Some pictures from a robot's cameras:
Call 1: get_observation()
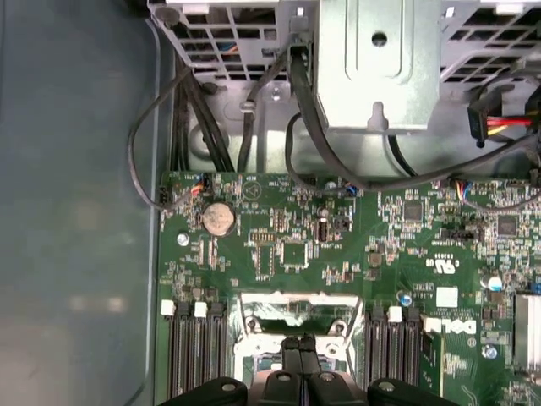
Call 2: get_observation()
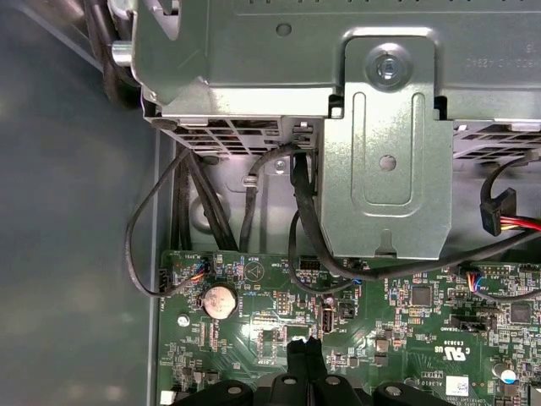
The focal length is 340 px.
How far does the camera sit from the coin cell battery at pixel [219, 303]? about 8 inches
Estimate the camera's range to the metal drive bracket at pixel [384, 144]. about 5 inches
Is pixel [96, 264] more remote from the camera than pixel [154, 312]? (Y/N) N
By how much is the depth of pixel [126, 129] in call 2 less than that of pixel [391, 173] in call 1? 2 inches
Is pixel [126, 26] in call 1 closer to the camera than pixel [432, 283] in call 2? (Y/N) Y
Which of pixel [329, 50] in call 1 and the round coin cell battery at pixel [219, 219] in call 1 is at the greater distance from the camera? the round coin cell battery at pixel [219, 219] in call 1
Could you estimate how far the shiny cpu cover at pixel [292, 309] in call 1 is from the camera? about 8 inches
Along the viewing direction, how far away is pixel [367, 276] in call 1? about 8 inches
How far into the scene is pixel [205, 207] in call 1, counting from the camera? about 8 inches
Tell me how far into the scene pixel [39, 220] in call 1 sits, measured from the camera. about 5 inches
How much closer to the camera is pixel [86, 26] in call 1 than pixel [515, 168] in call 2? 3 inches
